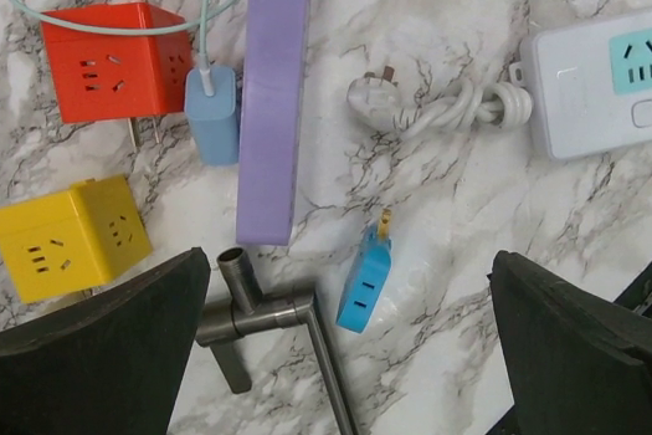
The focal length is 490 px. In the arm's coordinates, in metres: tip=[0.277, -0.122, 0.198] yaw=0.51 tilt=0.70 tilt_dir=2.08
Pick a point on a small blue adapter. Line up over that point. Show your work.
Small blue adapter: at (370, 270)
Where the gripper would land: (364, 183)
Error right in the picture ≈ 0.005 m
Error up in the picture ≈ -0.042 m
Picture right, in the arm's axes = (cos(yaw), sin(yaw)) = (cos(0.51), sin(0.51)) = (0.873, 0.488)
Picture up, in the arm's axes = (-sin(yaw), cos(yaw)) = (-0.488, 0.873)
Move = error right × picture right + error up × picture up = 0.005 × (0.873, 0.488) + (-0.042) × (-0.488, 0.873) = (0.025, -0.034) m
Target = tip + move = (0.277, -0.122) + (0.025, -0.034) = (0.302, -0.156) m
Distance to move = √(0.025² + (-0.034)²) = 0.042 m
Already lined up (within 0.02 m)? 0.042 ≥ 0.02, so no
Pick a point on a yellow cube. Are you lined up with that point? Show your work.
Yellow cube: at (68, 240)
Where the gripper would land: (364, 183)
Error right in the picture ≈ -0.169 m
Error up in the picture ≈ -0.025 m
Picture right, in the arm's axes = (cos(yaw), sin(yaw)) = (cos(0.51), sin(0.51)) = (0.873, 0.488)
Picture up, in the arm's axes = (-sin(yaw), cos(yaw)) = (-0.488, 0.873)
Move = error right × picture right + error up × picture up = -0.169 × (0.873, 0.488) + (-0.025) × (-0.488, 0.873) = (-0.135, -0.104) m
Target = tip + move = (0.277, -0.122) + (-0.135, -0.104) = (0.142, -0.226) m
Distance to move = √((-0.135)² + (-0.104)²) = 0.170 m
Lined up (within 0.02 m)? 0.170 ≥ 0.02, so no
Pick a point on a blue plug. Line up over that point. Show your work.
Blue plug: at (212, 116)
Where the gripper would land: (364, 183)
Error right in the picture ≈ -0.083 m
Error up in the picture ≈ 0.045 m
Picture right, in the arm's axes = (cos(yaw), sin(yaw)) = (cos(0.51), sin(0.51)) = (0.873, 0.488)
Picture up, in the arm's axes = (-sin(yaw), cos(yaw)) = (-0.488, 0.873)
Move = error right × picture right + error up × picture up = -0.083 × (0.873, 0.488) + 0.045 × (-0.488, 0.873) = (-0.094, -0.001) m
Target = tip + move = (0.277, -0.122) + (-0.094, -0.001) = (0.183, -0.123) m
Distance to move = √((-0.094)² + (-0.001)²) = 0.094 m
Already lined up (within 0.02 m)? 0.094 ≥ 0.02, so no
